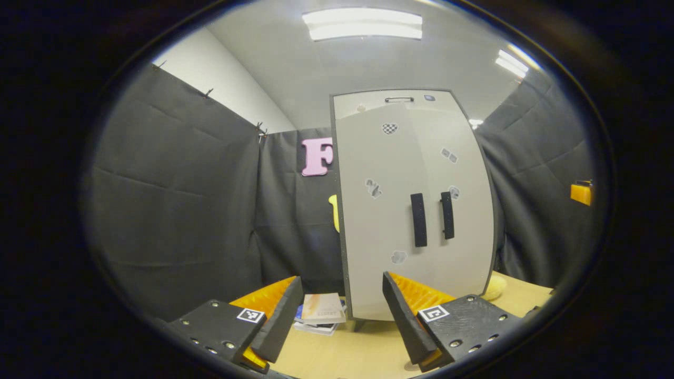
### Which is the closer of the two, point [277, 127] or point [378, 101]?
point [378, 101]

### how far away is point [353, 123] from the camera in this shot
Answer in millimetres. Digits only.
543

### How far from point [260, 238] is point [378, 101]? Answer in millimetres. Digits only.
1100

